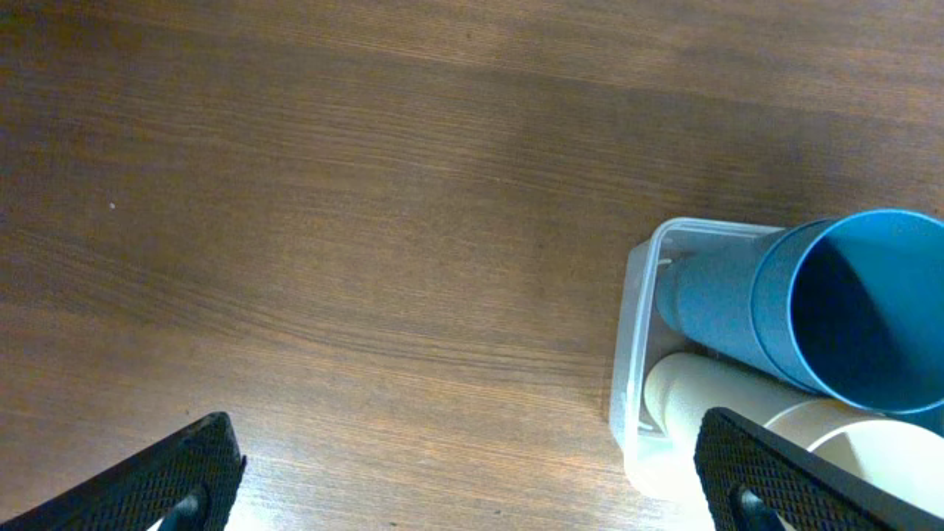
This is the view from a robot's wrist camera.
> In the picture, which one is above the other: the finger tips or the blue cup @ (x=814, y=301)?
the blue cup @ (x=814, y=301)
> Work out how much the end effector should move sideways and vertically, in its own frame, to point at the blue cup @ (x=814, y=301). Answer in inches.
8.0 to the right and 2.8 down
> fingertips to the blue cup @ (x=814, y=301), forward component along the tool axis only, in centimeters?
17.4
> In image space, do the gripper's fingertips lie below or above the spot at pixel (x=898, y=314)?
below
